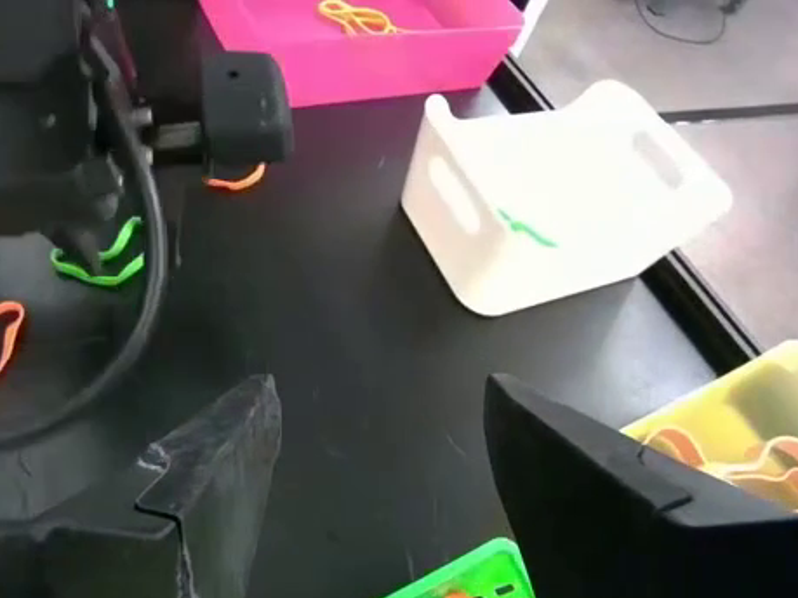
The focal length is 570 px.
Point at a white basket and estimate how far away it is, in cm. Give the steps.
Position in the image: (555, 197)
Edge pixels: (412, 221), (685, 142)
Apparent span = sqrt((685 - 412)^2 + (221 - 142)^2) = 284 px
Actual span: about 21.1 cm
Depth = focal length * actual span / apparent span = 570 * 21.1 / 284 = 42.3 cm
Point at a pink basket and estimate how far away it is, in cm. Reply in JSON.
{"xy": [438, 58], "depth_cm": 47.5}
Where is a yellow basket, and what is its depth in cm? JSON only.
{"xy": [786, 395], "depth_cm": 34.8}
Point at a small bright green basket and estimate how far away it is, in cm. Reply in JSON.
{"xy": [485, 574], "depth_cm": 24.3}
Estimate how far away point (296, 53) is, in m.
0.41
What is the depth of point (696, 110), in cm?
234.1
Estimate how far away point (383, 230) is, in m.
0.41
